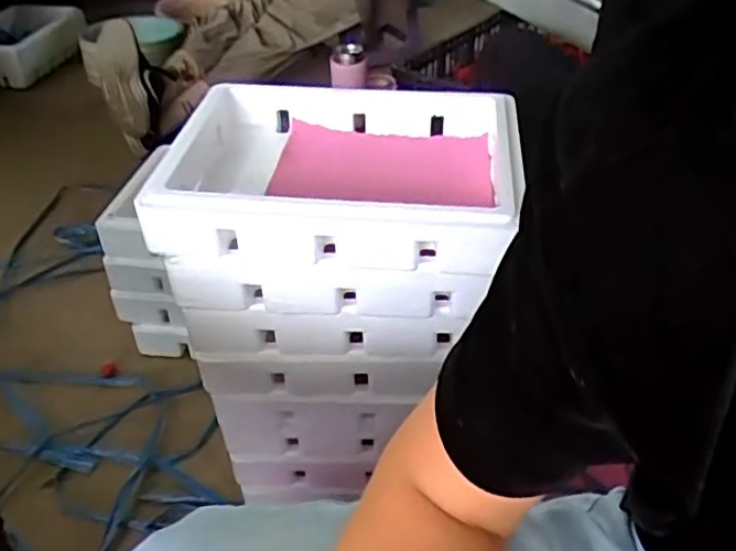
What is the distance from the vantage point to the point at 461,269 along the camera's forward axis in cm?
60.1

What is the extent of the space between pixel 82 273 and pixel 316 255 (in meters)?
0.92

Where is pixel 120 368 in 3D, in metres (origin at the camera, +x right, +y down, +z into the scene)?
(-0.416, 0.157, 1.142)

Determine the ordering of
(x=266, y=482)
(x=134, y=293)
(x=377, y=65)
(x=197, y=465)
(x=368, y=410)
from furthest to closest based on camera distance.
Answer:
(x=377, y=65), (x=134, y=293), (x=197, y=465), (x=266, y=482), (x=368, y=410)

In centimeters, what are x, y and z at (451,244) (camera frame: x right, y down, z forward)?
(7.1, -2.7, 58.3)

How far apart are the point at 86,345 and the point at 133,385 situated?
208 mm

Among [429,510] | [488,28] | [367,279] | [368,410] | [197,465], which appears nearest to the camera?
[429,510]

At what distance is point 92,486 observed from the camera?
95.8 centimetres

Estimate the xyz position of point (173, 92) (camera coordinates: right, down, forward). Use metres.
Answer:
(-0.488, -0.460, 1.701)

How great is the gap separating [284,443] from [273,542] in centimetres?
43.3

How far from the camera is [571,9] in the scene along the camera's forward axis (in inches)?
47.71

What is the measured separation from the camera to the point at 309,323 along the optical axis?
67.3cm

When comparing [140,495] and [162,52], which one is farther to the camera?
[162,52]

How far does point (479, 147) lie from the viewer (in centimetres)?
75.5

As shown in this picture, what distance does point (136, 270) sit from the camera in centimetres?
107.2

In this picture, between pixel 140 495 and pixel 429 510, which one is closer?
pixel 429 510

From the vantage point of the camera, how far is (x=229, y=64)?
5.919 feet

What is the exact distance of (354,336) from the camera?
686 mm

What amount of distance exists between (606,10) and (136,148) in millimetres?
1238

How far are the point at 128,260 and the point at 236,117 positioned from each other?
0.38 metres

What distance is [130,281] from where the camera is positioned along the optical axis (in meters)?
1.08

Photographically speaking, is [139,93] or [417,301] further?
[139,93]

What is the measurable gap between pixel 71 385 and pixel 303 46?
43.15 inches
